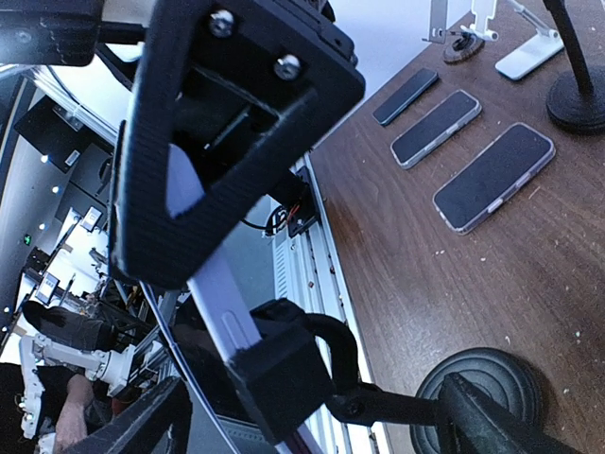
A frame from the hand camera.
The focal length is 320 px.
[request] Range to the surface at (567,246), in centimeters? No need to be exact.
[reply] 21 cm
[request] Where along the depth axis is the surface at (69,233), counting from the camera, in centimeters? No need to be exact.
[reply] 335 cm
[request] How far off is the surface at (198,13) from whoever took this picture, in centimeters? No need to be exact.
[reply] 6 cm
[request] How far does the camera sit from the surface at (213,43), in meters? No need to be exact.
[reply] 0.07 m
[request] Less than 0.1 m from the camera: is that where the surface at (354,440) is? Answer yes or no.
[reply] No
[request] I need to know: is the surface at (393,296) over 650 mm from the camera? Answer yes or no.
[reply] No
